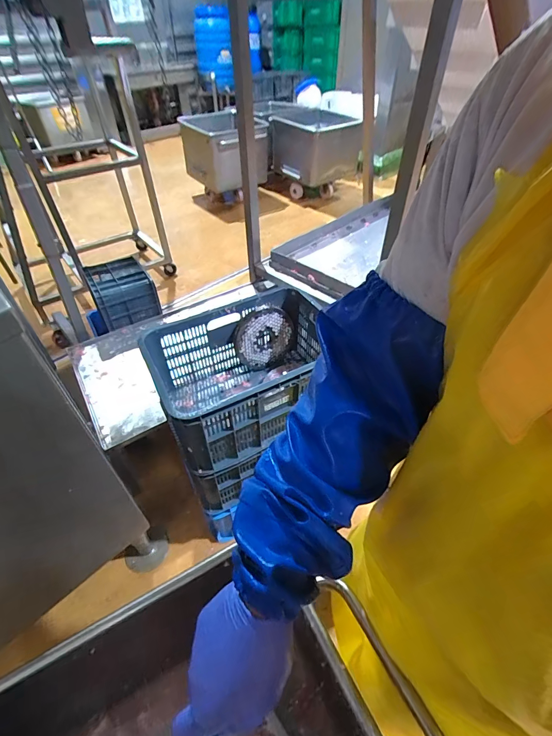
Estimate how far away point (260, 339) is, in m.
1.164
